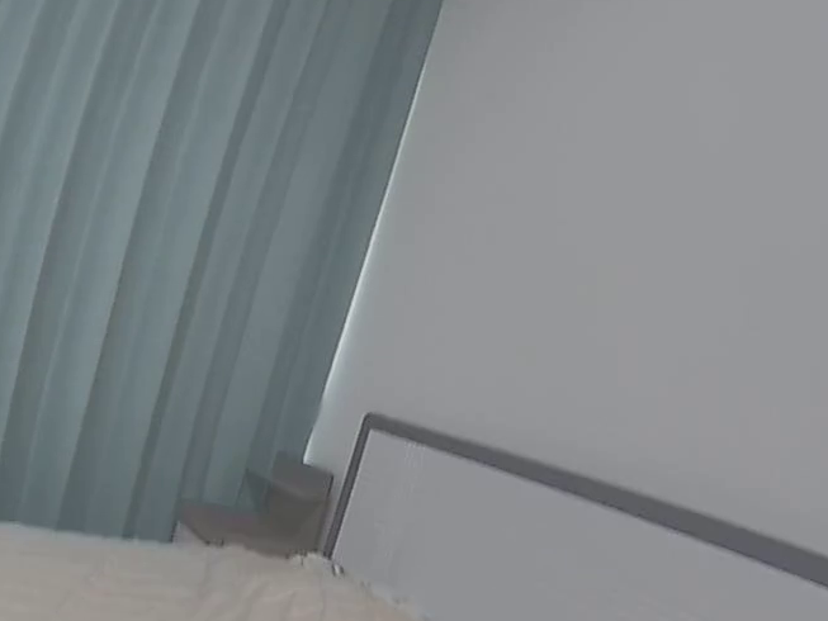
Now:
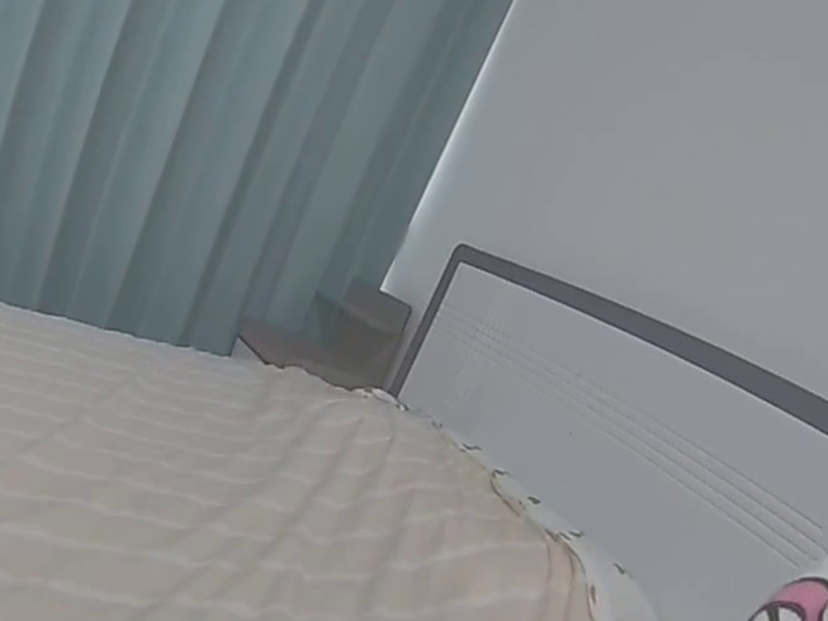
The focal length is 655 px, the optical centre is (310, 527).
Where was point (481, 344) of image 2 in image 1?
[398, 504]
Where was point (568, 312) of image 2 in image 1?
[468, 465]
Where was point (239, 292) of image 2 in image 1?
[174, 479]
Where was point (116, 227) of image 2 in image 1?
[56, 432]
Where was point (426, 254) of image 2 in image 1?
[339, 424]
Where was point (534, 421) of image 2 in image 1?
[452, 567]
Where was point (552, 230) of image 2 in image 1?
[445, 391]
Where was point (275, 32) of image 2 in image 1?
[182, 242]
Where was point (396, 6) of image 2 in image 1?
[286, 204]
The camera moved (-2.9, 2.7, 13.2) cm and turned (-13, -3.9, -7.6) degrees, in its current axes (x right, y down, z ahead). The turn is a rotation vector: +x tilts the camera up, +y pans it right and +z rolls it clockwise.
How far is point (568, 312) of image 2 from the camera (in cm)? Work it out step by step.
Match in image 1: (468, 465)
Lens distortion: too large to triangulate
Estimated depth ~ 120.3 cm
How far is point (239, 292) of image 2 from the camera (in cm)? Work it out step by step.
Match in image 1: (174, 479)
Lens distortion: too large to triangulate
Estimated depth ~ 179.6 cm
